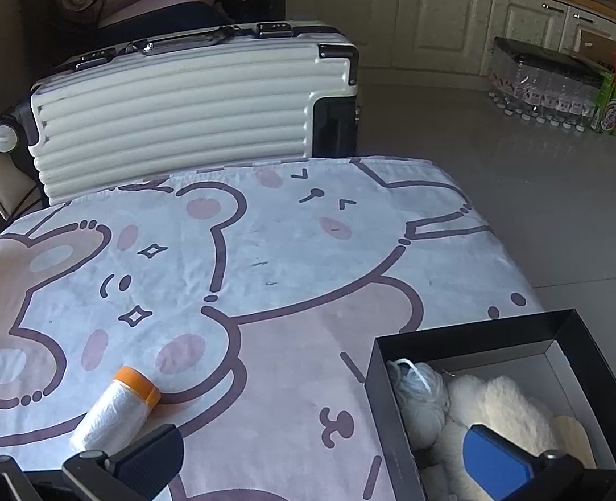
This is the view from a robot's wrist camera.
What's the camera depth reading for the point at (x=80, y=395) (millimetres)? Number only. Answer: 341
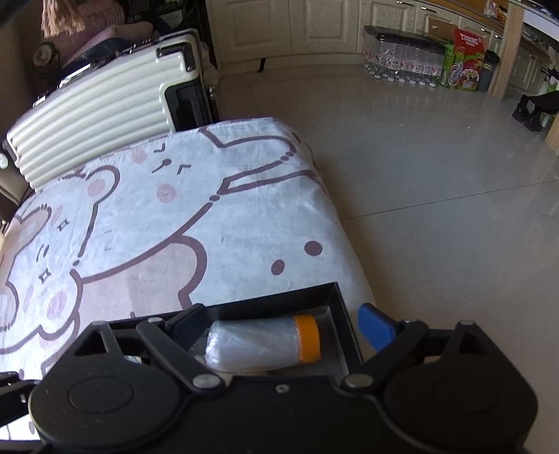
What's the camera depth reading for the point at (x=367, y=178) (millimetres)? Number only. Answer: 602
